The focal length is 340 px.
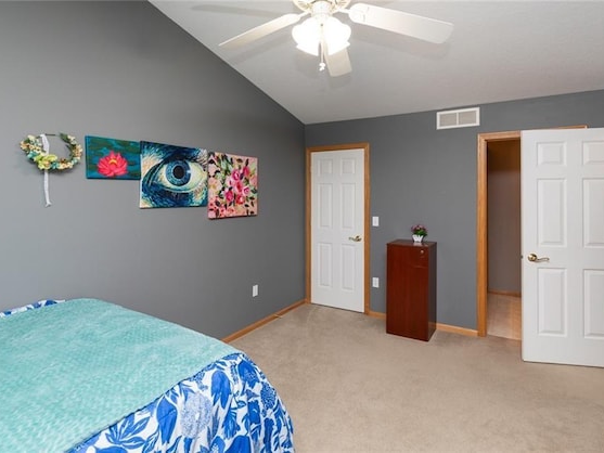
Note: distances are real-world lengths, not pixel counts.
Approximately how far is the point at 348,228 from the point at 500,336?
1957 millimetres

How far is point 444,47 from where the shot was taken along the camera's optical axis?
2642 mm

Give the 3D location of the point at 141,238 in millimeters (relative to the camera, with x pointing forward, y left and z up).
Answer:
(2550, 1217, -94)

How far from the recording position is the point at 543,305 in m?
3.05

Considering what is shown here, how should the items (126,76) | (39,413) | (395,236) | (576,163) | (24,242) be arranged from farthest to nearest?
(395,236) → (576,163) → (126,76) → (24,242) → (39,413)

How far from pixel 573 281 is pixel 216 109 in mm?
3426

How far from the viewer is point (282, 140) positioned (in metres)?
4.07

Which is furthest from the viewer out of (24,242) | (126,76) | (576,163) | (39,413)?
(576,163)

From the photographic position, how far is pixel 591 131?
2.87 metres

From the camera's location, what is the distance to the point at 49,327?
5.21 feet

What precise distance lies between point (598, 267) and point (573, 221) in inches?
16.2

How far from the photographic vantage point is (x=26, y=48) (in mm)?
1877

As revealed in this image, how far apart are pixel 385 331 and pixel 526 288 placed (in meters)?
1.36

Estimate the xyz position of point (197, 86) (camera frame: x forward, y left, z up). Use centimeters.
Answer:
(293, 90, 122)

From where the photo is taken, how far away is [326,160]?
174 inches

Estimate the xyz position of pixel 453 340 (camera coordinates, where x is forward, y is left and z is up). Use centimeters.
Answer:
(345, -150, -113)

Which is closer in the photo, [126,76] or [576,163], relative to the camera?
[126,76]

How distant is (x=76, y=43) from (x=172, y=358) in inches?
80.8

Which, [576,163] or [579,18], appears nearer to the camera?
[579,18]

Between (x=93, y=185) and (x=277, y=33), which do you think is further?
(x=277, y=33)

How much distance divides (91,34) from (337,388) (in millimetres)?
2960

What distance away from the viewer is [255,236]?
3669 mm

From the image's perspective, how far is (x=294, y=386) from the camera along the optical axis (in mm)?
2541
